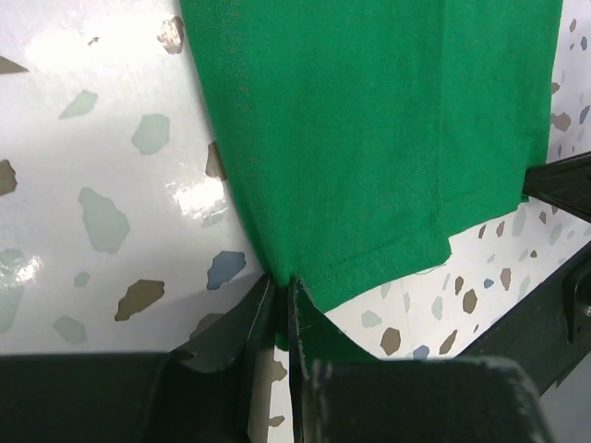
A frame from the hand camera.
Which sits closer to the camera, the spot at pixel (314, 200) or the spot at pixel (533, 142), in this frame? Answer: the spot at pixel (314, 200)
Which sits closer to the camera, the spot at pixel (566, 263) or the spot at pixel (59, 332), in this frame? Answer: the spot at pixel (59, 332)
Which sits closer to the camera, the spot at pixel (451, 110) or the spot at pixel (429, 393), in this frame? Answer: the spot at pixel (429, 393)
